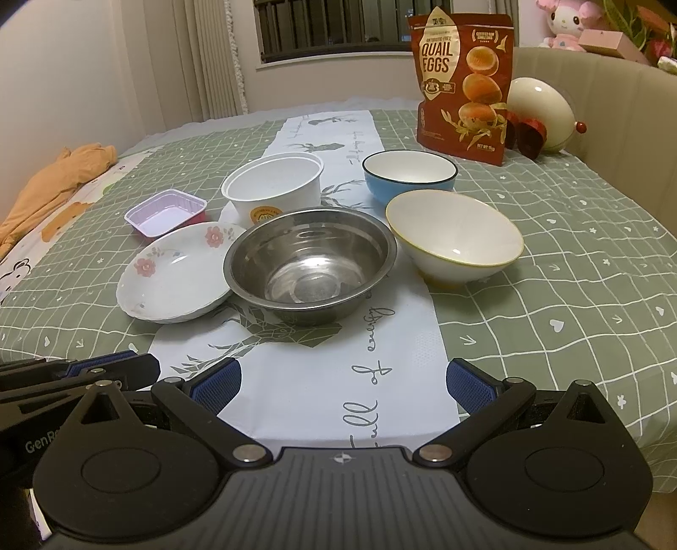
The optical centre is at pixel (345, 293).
Input: Please state where the cream egg-shaped toy is relative to the camera as three numbers (x, y, z) in centimetres, using axes x right, y down, z forward.
Output: [46.4, -45.8, 56.6]
